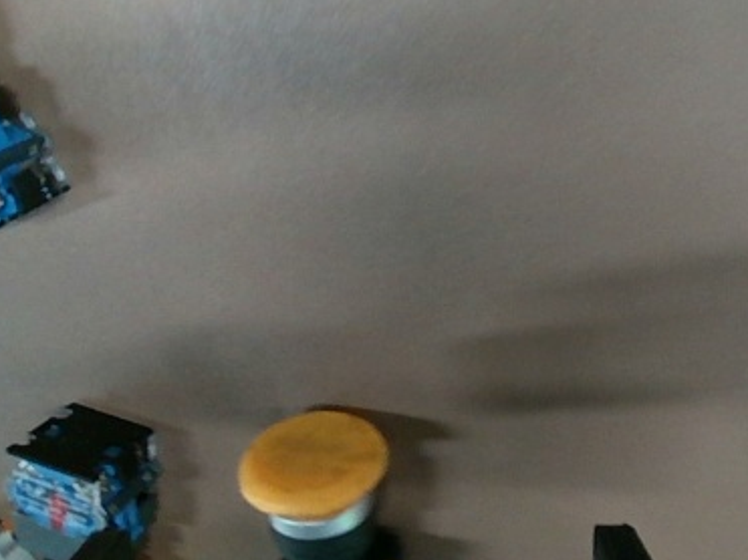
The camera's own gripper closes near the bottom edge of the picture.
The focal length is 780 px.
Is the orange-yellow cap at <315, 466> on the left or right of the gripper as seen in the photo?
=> Left
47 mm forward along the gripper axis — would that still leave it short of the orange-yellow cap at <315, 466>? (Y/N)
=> N
